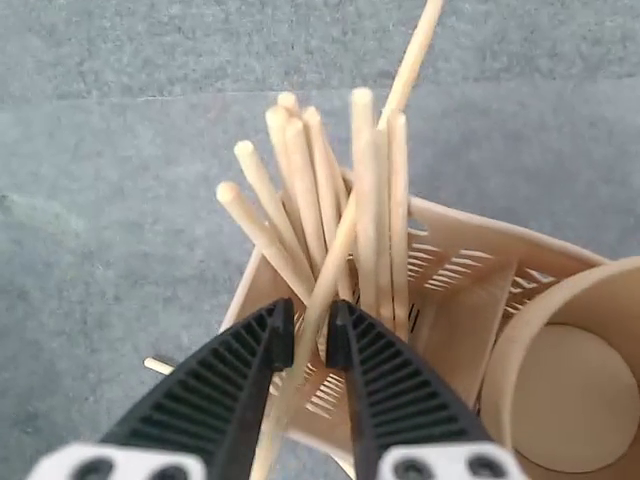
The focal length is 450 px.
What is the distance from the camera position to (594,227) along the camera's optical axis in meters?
0.288

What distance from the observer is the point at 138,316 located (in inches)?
11.71

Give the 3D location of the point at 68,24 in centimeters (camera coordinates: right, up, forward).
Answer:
(-21.2, 17.5, 36.5)

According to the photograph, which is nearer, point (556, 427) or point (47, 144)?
point (556, 427)

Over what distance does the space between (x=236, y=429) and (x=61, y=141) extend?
12.91 inches

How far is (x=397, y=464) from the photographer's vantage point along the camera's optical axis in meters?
0.073

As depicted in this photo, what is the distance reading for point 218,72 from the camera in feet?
1.119

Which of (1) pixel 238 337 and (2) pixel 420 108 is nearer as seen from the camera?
(1) pixel 238 337

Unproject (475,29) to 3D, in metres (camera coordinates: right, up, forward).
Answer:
(0.107, 0.155, 0.333)

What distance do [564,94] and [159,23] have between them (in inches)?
12.13

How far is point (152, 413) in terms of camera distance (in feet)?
0.279

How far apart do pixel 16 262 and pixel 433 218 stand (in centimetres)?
30.3

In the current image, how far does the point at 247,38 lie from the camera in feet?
1.138

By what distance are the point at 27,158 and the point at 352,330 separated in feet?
1.074

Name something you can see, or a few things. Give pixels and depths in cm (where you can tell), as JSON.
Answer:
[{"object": "paper cup", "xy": [560, 371], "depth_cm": 16.1}, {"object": "basket", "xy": [470, 271]}]

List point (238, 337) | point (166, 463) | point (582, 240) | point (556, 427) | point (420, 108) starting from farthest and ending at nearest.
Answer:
point (420, 108), point (582, 240), point (556, 427), point (238, 337), point (166, 463)

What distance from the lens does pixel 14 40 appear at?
0.366 metres

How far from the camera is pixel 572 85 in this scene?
314 millimetres
